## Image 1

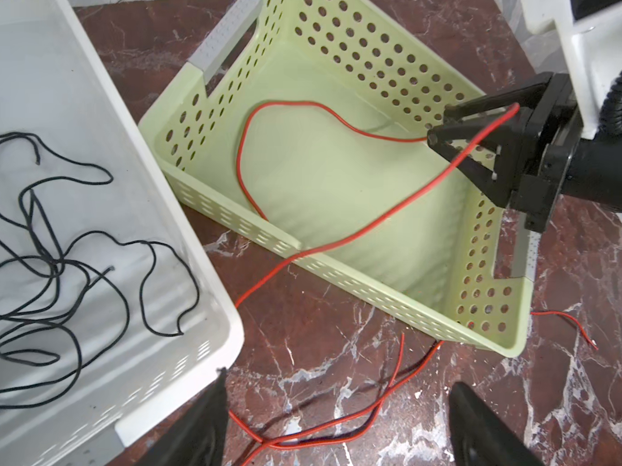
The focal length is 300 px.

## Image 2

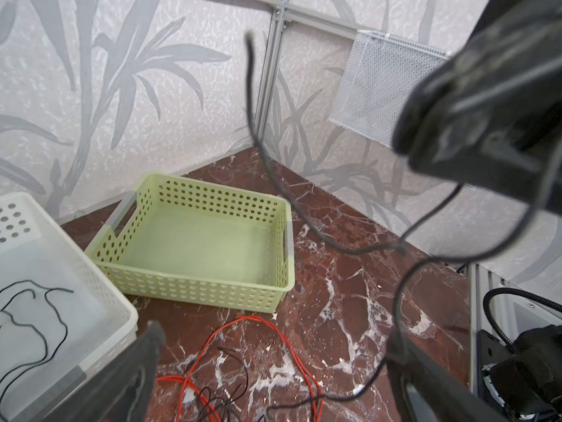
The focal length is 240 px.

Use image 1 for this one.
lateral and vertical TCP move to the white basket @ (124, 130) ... left 11.4 cm, up 5.8 cm
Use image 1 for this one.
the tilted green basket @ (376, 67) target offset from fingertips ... right 4.1 cm, up 8.6 cm, forward 27.4 cm
